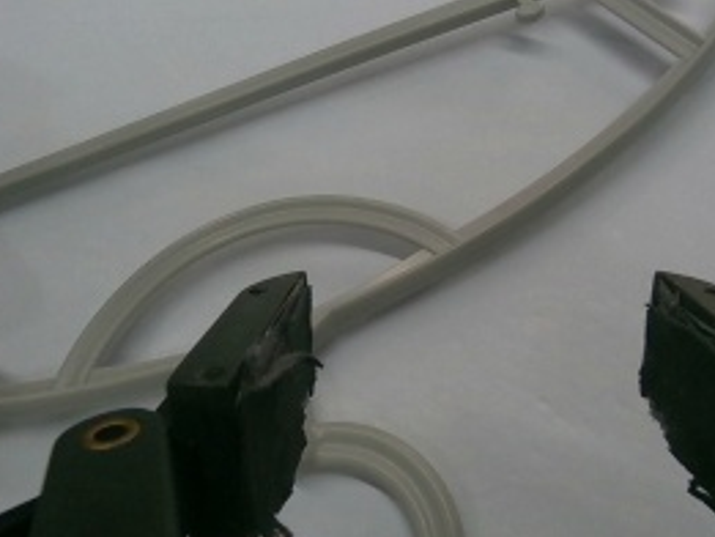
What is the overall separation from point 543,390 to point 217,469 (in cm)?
10.7

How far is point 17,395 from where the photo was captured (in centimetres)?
18.3

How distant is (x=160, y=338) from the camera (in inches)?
7.37

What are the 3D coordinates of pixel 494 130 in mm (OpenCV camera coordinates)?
(46, -46, 197)

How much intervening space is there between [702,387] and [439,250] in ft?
0.337

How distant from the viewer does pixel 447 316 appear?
170mm

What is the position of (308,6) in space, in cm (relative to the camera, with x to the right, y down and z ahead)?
(-1.9, -10.4, 24.3)

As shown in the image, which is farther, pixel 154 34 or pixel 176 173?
pixel 154 34

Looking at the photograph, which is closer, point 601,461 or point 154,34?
point 601,461

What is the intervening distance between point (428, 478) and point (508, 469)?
0.021 meters

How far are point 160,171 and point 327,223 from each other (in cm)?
6.8

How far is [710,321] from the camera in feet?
0.252

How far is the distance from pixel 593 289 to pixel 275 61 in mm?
146

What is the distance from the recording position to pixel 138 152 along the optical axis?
22.5 cm

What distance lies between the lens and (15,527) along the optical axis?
6.5 centimetres

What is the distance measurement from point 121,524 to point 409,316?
0.122 metres

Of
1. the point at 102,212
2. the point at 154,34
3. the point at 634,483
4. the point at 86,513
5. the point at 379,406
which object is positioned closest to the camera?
the point at 86,513

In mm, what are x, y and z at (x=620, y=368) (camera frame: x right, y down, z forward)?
(71, 27, 153)

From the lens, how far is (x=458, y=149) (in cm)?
19.6

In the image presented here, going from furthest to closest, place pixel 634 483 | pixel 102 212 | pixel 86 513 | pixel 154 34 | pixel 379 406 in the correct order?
pixel 154 34 > pixel 102 212 > pixel 379 406 > pixel 634 483 > pixel 86 513

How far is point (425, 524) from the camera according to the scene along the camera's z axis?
145 mm

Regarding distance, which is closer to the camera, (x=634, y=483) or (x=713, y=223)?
(x=634, y=483)

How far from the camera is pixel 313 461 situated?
156 mm
